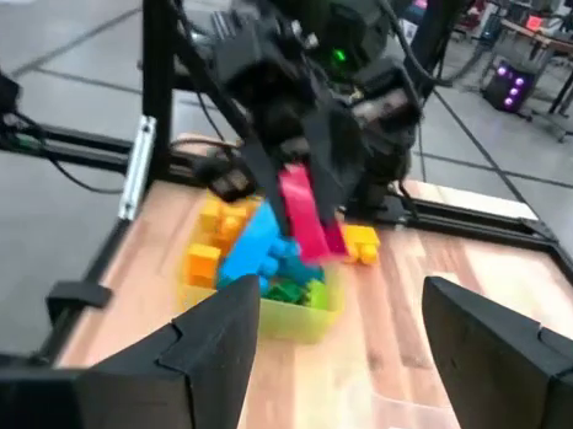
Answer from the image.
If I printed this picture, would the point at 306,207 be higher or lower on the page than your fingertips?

The point at 306,207 is higher in the picture.

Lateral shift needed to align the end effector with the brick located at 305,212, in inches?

Close to 0.4 inches to the left.

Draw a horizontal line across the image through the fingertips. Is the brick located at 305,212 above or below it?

The brick located at 305,212 appears above the fingertips in the image.

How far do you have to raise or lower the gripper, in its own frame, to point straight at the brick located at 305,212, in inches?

Move 1.0 inches down.

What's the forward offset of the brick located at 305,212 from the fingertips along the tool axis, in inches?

Roughly 5.5 inches ahead of the tips.

